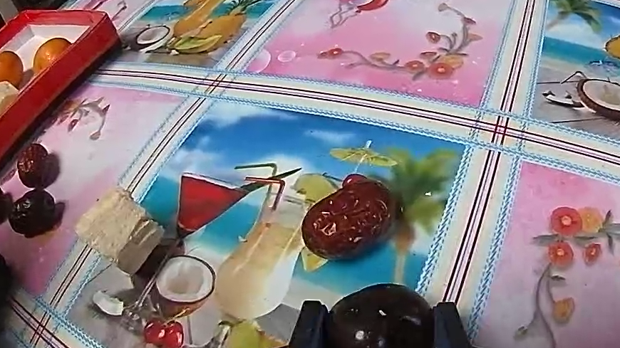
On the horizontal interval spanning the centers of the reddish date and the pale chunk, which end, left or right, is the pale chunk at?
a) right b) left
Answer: b
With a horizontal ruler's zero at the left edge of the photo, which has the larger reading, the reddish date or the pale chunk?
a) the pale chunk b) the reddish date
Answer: b
